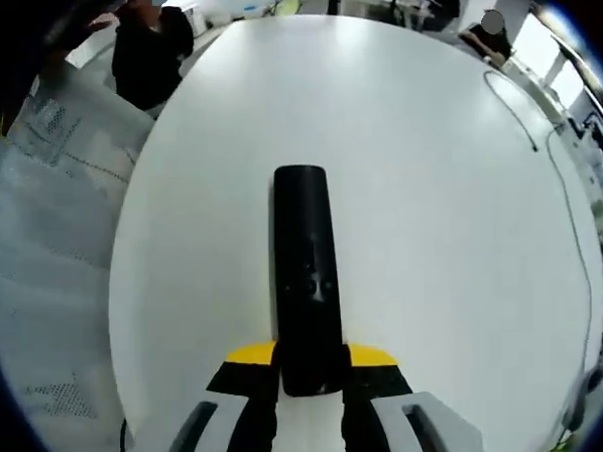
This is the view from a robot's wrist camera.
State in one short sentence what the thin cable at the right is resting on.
The thin cable is resting on the white tabletop.
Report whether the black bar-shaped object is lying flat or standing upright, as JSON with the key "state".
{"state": "lying flat"}
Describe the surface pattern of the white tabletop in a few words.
Plain and smooth, with no pattern.
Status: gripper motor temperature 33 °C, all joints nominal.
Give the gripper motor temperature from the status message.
33 °C
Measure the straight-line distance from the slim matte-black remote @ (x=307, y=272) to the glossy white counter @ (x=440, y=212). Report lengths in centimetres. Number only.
12.3
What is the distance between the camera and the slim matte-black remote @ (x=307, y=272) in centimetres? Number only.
11.6
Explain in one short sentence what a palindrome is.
A palindrome is a word or phrase that reads the same forwards and backwards.
